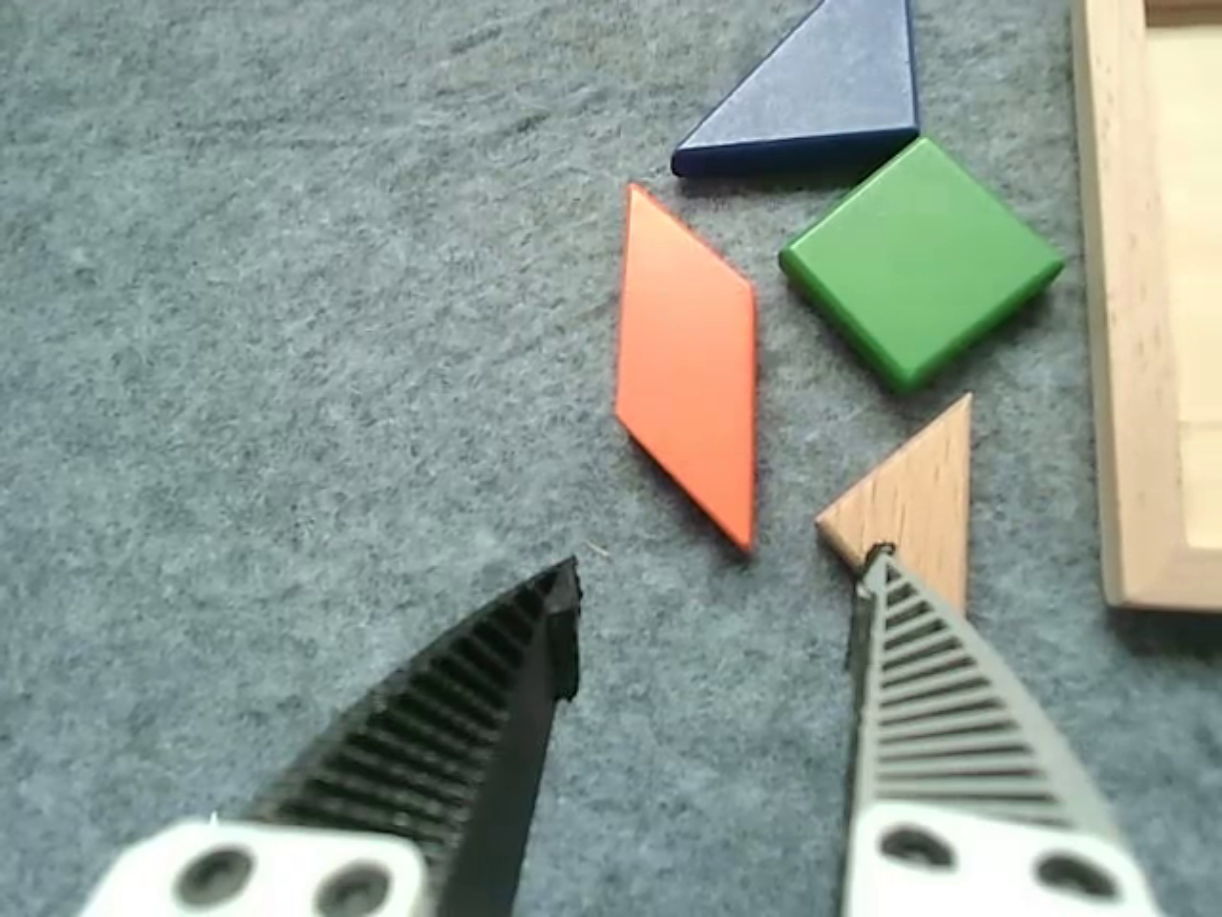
Would the wooden triangle at (909, 505) have to shift left in the image to move horizontally toward the orange parallelogram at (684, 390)? -> yes
Rotate the picture so its right edge becomes the top. Is the orange parallelogram now below or above the green square? -> below
In a per-half count of items, which half's total, right or left, does the green square not add to? -> left
Suppose the image is mirrored so that its left and right trade places. Is the wooden triangle at (909, 505) then on the left or right side? -> left
Cropping away the lower part of the picture bit by bit, which of the dark blue triangle at (829, 100) or the green square is the last to remain? -> the dark blue triangle
Which way, left or right, is the wrong direction to pan the camera to centre the dark blue triangle at (829, 100)? -> left
